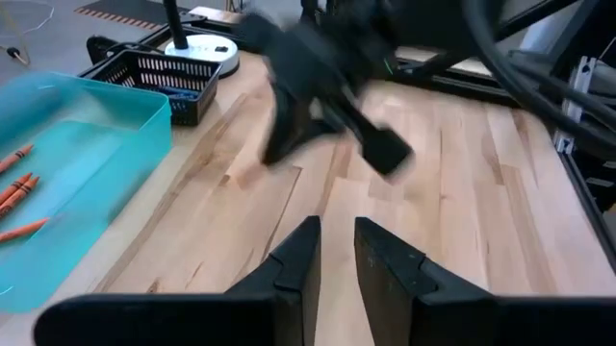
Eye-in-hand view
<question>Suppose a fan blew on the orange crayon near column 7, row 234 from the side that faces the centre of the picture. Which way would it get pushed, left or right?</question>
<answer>left</answer>
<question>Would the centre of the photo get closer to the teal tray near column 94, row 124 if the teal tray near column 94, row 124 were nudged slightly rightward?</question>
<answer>yes</answer>
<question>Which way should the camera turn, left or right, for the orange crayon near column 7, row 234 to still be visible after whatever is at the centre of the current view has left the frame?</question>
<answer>left</answer>
